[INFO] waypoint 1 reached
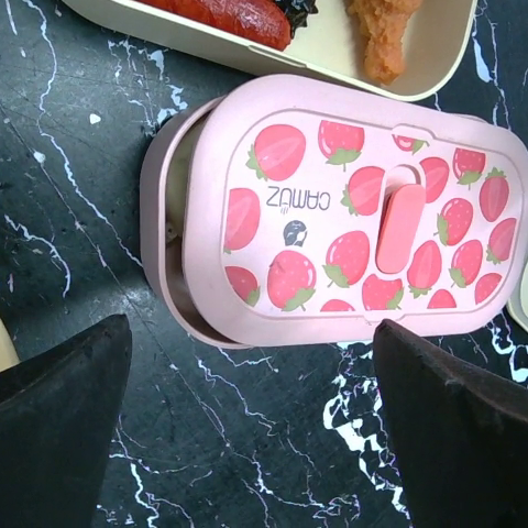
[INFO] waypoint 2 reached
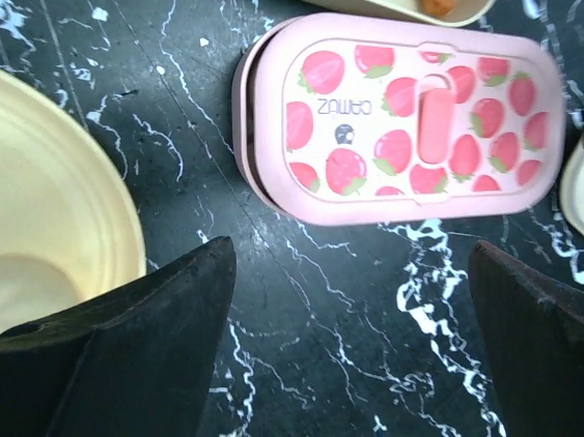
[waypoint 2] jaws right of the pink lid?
No
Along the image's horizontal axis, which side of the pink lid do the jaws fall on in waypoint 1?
Left
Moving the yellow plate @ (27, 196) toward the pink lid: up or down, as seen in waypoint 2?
Up
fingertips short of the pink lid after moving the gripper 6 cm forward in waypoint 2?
Yes
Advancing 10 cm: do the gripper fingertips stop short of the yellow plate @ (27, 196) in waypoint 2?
No
